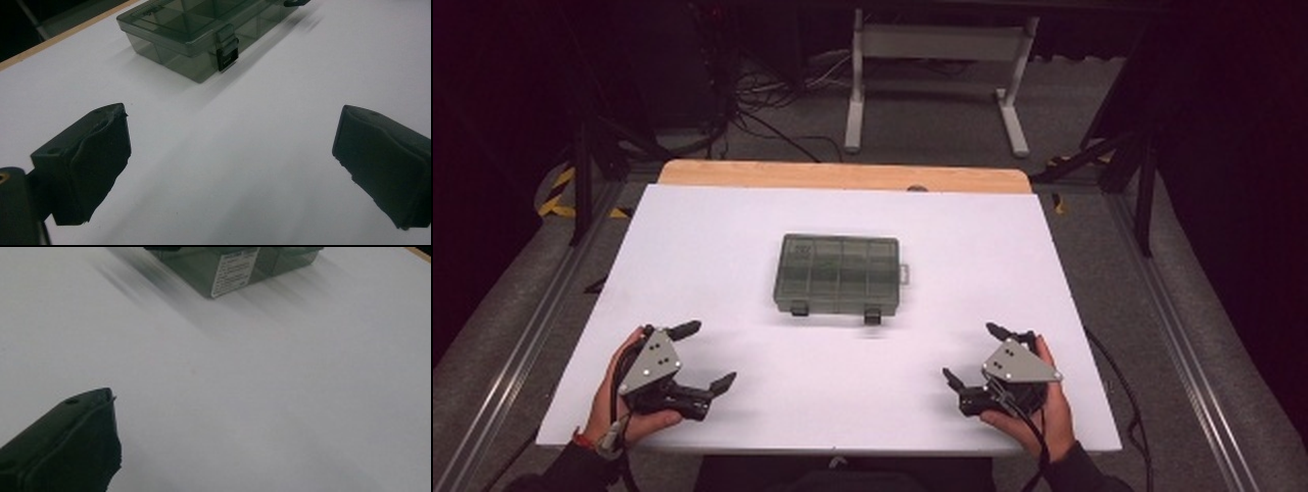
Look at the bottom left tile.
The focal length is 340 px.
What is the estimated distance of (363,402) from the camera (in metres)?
0.18

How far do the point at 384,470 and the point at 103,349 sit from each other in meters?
0.15

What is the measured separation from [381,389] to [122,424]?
0.15 meters

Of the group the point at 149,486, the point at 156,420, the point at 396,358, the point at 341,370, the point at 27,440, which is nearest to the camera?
the point at 27,440

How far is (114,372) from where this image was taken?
0.16 m

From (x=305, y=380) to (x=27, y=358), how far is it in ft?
0.44

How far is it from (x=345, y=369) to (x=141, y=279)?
136 millimetres

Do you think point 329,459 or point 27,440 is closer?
point 27,440

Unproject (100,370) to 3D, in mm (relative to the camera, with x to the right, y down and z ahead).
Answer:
(-51, 1, 159)

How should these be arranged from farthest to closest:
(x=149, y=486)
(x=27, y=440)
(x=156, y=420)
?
(x=156, y=420) > (x=149, y=486) > (x=27, y=440)

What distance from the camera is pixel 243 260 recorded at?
0.21m

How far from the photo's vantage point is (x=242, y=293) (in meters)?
0.23

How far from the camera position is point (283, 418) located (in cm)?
16.4

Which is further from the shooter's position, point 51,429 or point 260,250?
point 260,250

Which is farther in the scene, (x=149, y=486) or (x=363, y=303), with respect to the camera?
(x=363, y=303)

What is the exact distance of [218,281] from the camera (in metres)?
0.21

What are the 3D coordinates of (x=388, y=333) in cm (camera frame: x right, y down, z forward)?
(12.8, -2.7, 24.3)

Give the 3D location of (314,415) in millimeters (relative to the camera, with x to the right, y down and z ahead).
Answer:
(51, 23, 170)

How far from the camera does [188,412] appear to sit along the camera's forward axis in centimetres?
15.4

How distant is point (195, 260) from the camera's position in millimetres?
208

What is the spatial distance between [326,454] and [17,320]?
15.7cm

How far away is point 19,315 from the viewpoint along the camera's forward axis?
0.564ft

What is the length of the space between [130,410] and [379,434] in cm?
12.4
